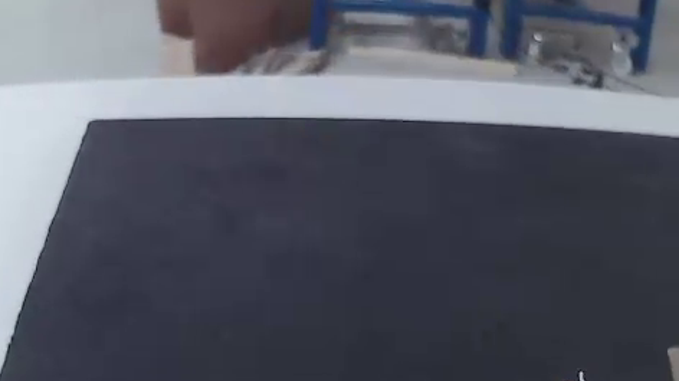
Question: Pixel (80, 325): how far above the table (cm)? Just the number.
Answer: 0.0

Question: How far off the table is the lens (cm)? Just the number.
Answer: 43.1

